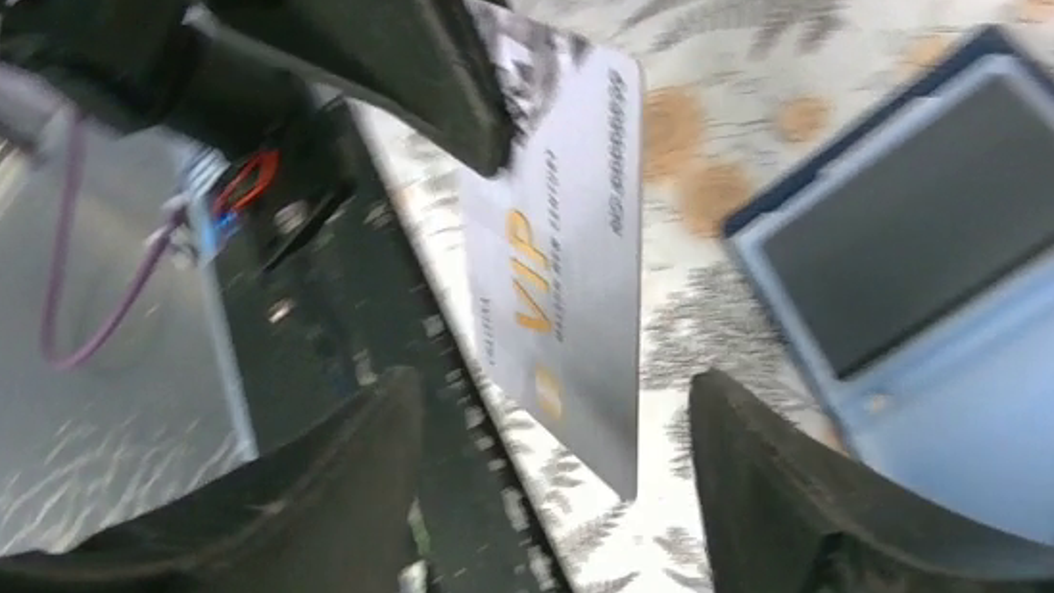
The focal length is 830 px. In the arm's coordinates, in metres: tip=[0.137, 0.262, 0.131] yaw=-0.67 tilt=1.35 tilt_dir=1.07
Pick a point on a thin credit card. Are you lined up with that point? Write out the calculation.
Thin credit card: at (548, 215)
Spot straight below the gripper: (575, 393)
Offset right in the image ≈ 0.011 m, after correcting for the viewing angle (in raw pixels, the point is left of the landing spot)
Offset up in the image ≈ 0.024 m
Image right, in the arm's axes = (cos(yaw), sin(yaw)) = (cos(-0.67), sin(-0.67)) = (0.784, -0.621)
Image up, in the arm's axes = (-sin(yaw), cos(yaw)) = (0.621, 0.784)
Move = offset right * image right + offset up * image up = 0.011 * (0.784, -0.621) + 0.024 * (0.621, 0.784) = (0.024, 0.012) m
Goal = tip + move = (0.137, 0.262) + (0.024, 0.012) = (0.161, 0.274) m
Distance to move = sqrt(0.024^2 + 0.012^2) = 0.027 m
Lined up (within 0.02 m)? 0.027 >= 0.02, so no
